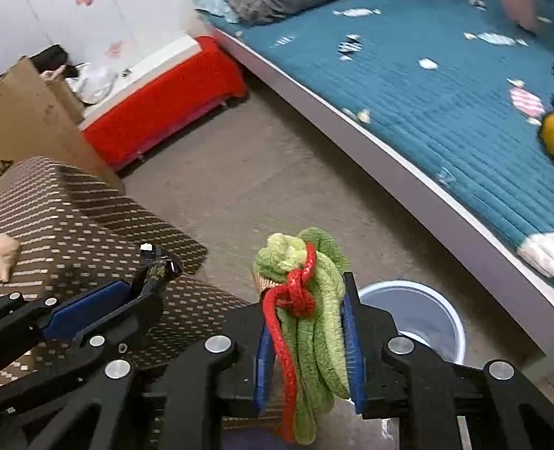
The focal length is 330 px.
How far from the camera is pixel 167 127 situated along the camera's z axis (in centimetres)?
150.7

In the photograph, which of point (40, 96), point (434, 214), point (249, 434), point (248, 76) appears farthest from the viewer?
point (248, 76)

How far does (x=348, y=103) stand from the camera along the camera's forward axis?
66.3 centimetres

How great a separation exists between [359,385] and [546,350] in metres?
0.534

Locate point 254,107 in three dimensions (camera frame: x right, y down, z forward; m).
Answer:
(-0.118, -0.567, 1.546)

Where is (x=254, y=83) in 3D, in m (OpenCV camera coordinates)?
(-0.136, -0.763, 1.689)

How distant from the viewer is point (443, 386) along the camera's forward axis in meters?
0.062

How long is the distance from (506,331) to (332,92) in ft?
2.388

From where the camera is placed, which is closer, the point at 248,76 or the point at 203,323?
the point at 203,323

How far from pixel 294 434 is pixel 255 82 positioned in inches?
71.15

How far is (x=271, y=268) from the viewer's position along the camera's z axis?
0.393 ft

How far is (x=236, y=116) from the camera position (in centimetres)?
155.3

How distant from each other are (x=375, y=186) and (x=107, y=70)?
4.612 ft

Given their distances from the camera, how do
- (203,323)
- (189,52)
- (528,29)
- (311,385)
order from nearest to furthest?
(311,385), (203,323), (528,29), (189,52)

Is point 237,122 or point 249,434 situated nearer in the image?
point 249,434

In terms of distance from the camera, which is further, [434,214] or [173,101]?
[173,101]

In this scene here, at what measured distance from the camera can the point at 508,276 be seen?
15.99 inches

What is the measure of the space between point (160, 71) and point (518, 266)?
5.012ft

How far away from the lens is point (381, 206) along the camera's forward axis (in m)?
0.994

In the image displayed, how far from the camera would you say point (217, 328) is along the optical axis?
409 millimetres

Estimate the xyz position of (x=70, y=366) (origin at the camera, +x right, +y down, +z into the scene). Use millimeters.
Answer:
(-81, 56, 102)

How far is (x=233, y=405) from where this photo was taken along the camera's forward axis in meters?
0.071

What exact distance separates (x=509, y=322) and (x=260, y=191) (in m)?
0.920
